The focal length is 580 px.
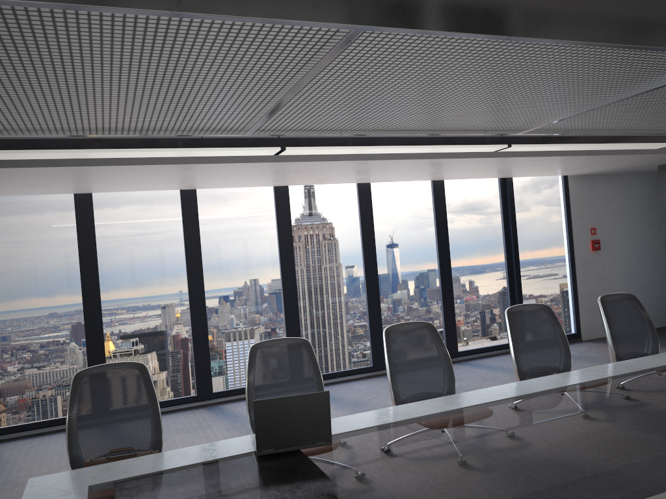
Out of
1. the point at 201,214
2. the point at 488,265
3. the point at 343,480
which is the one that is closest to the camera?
the point at 343,480

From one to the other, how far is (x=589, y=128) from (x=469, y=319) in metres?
5.02

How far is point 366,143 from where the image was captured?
440cm

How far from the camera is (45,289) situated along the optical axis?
626 centimetres

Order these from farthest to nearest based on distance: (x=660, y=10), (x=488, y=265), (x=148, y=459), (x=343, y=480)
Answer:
(x=488, y=265) → (x=148, y=459) → (x=343, y=480) → (x=660, y=10)

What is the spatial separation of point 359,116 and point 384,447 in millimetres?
1567

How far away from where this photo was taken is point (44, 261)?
627cm

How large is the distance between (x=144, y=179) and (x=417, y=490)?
4328 mm

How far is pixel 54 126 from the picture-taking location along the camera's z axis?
7.94 ft

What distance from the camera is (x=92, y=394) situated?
312 centimetres

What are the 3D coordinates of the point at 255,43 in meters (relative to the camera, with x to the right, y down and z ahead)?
(-0.23, -0.60, 1.67)

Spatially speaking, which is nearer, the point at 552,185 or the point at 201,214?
the point at 201,214

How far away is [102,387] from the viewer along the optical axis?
124 inches

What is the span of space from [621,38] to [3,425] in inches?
260

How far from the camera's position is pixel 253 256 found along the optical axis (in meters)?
7.12

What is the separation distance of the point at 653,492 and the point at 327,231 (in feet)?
18.6

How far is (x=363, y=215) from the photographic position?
7671 millimetres

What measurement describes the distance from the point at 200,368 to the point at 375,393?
6.83 ft

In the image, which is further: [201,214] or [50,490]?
[201,214]

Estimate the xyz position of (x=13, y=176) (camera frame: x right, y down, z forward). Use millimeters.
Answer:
(-2672, -613, 4831)

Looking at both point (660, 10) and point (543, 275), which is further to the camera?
point (543, 275)

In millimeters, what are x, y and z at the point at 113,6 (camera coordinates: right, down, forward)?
(-504, -559, 1325)

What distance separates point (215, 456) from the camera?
2.79 metres
